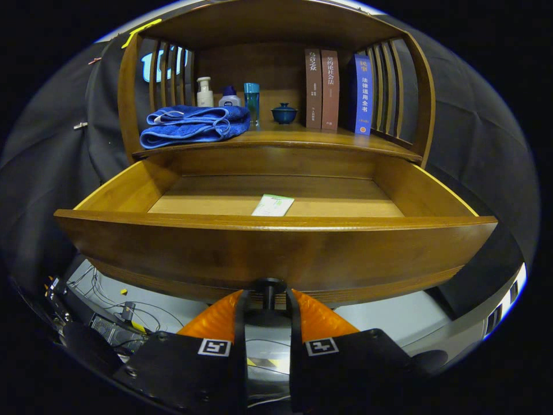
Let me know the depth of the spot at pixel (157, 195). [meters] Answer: 0.336 m, roughly.
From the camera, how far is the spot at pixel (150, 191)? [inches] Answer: Roughly 12.2 in from the viewpoint.
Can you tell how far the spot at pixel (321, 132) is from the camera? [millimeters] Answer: Looks like 350 mm.
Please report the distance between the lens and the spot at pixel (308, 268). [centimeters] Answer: About 12.6 cm.
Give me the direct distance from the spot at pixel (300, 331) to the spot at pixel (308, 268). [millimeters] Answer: Looks like 56 mm.
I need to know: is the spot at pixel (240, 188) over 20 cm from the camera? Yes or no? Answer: yes
